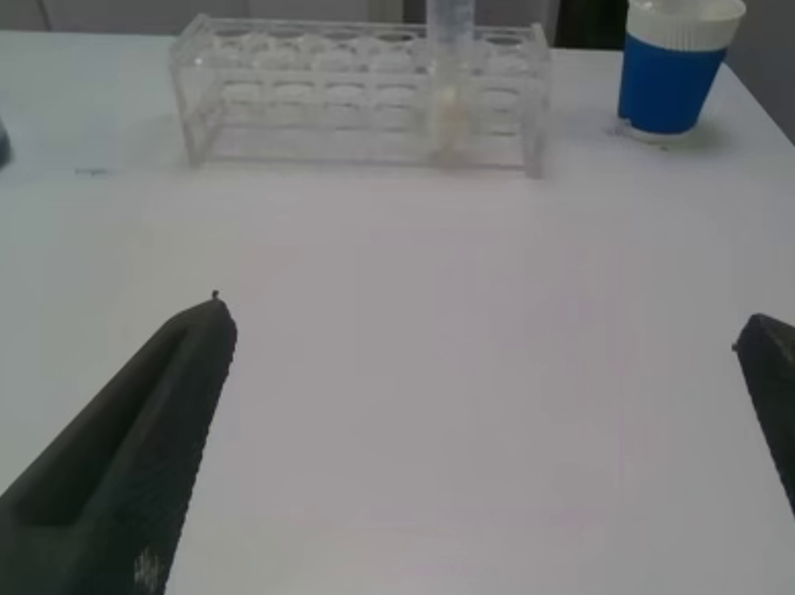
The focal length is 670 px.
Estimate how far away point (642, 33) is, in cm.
44.4
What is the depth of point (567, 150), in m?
0.472
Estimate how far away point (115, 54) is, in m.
0.585
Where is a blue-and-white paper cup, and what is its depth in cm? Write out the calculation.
Position in the image: (677, 41)
Edge pixels: (625, 58), (718, 66)
Size in the image = √((718 − 625)² + (66 − 58)²) = 93 px
Physical size ≈ 6.3 cm
Depth = focal length × physical size ÷ size in the image = 670 × 6.3 ÷ 93 = 45.4 cm
